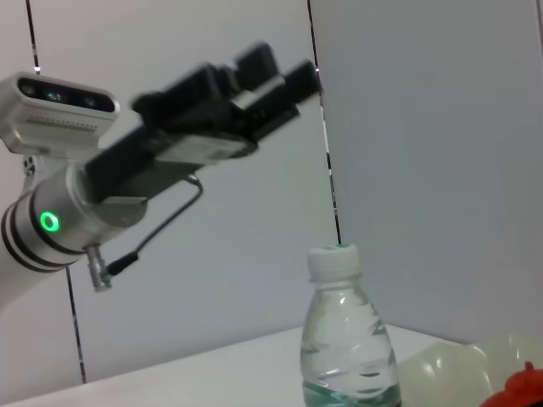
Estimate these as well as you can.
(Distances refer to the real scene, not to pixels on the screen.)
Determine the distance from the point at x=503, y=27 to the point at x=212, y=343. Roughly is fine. ~22in
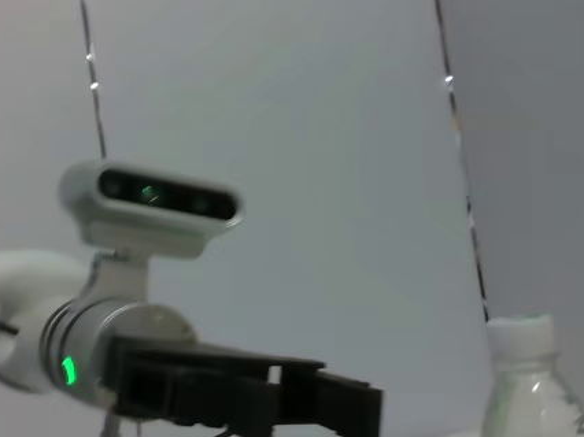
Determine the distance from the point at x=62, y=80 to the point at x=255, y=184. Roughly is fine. ~9in
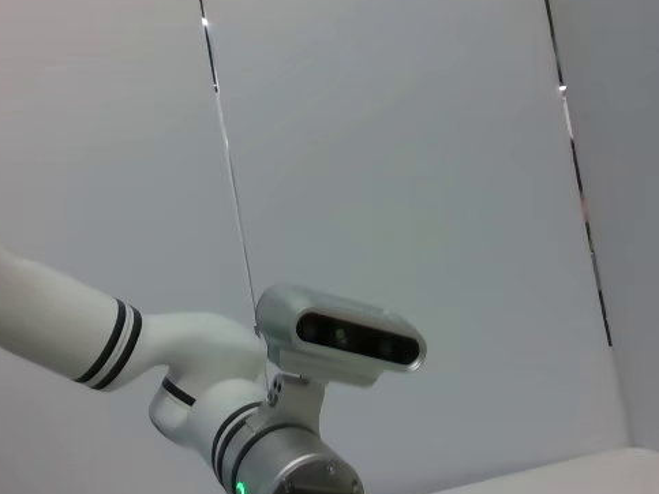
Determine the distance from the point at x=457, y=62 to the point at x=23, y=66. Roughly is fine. ~19in
